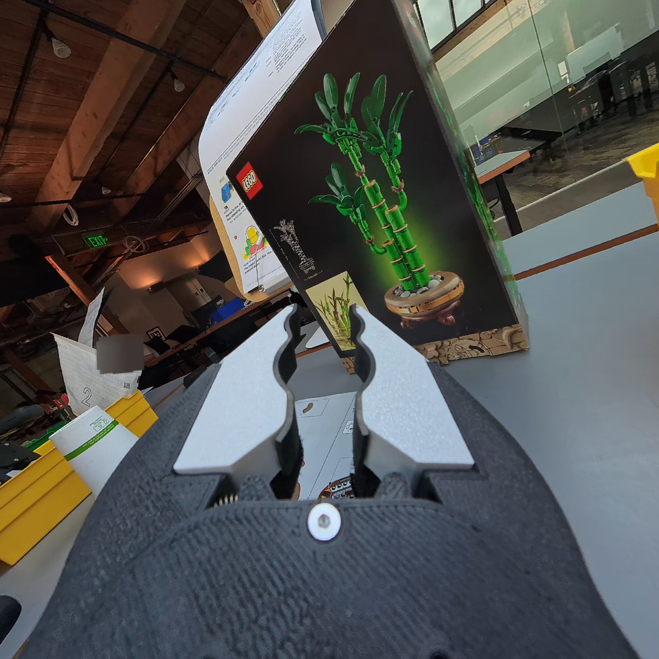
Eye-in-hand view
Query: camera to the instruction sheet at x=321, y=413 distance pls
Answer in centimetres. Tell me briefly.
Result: Estimated at 30.4 cm.
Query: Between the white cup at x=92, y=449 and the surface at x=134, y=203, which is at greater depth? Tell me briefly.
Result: That would be the surface at x=134, y=203.
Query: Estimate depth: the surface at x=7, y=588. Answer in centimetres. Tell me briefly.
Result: Its depth is about 34.9 cm.
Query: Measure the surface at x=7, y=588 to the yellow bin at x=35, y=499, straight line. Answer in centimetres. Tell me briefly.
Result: roughly 11.0 cm
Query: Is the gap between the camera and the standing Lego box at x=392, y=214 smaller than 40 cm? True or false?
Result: True.
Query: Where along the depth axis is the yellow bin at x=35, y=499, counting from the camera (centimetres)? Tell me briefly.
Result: 42.5 cm or so.
